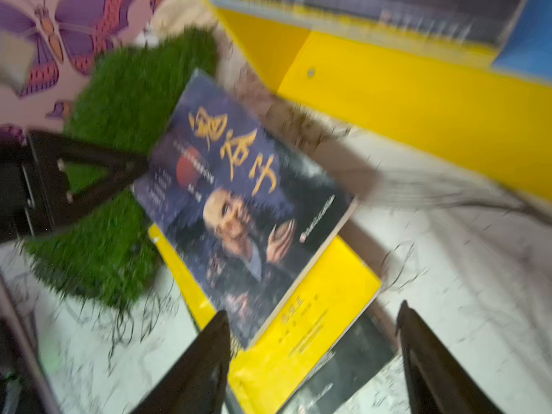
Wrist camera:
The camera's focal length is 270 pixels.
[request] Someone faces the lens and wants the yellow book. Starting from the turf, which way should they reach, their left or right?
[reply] left
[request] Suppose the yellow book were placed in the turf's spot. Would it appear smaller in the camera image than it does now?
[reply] yes
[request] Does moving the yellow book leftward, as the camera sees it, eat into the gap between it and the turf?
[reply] yes
